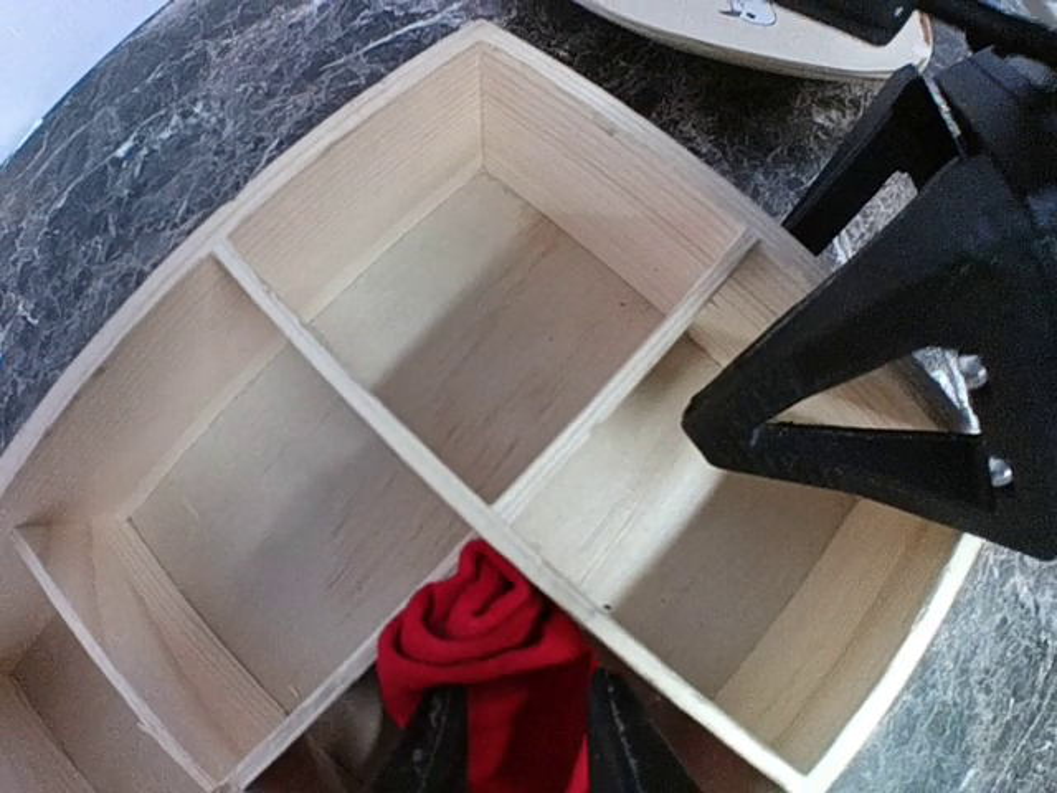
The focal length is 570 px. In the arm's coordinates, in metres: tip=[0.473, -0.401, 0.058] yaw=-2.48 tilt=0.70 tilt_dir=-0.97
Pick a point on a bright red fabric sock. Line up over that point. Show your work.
Bright red fabric sock: at (479, 628)
Where the gripper would land: (526, 695)
Error right in the picture ≈ -0.007 m
Error up in the picture ≈ 0.013 m
Picture right, in the arm's axes = (cos(yaw), sin(yaw)) = (cos(-2.48), sin(-2.48)) = (-0.789, -0.614)
Picture up, in the arm's axes = (-sin(yaw), cos(yaw)) = (0.614, -0.789)
Move = error right · picture right + error up · picture up = -0.007 · (-0.789, -0.614) + 0.013 · (0.614, -0.789) = (0.014, -0.006) m
New position = tip + move = (0.473, -0.401) + (0.014, -0.006) = (0.487, -0.407) m
Length of the move = √(0.014² + (-0.006)²) = 0.015 m
Already lined up (within 0.02 m)? 0.015 < 0.02, so yes
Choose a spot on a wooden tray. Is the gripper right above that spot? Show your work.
Wooden tray: at (757, 33)
Where the gripper would land: (526, 695)
Error right in the picture ≈ 0.095 m
Error up in the picture ≈ 0.205 m
Picture right, in the arm's axes = (cos(yaw), sin(yaw)) = (cos(-2.48), sin(-2.48)) = (-0.789, -0.614)
Picture up, in the arm's axes = (-sin(yaw), cos(yaw)) = (0.614, -0.789)
Move = error right · picture right + error up · picture up = 0.095 · (-0.789, -0.614) + 0.205 · (0.614, -0.789) = (0.051, -0.220) m
New position = tip + move = (0.473, -0.401) + (0.051, -0.220) = (0.524, -0.621) m
Length of the move = √(0.051² + (-0.220)²) = 0.226 m
Lined up (within 0.02 m)? 0.226 ≥ 0.02, so no
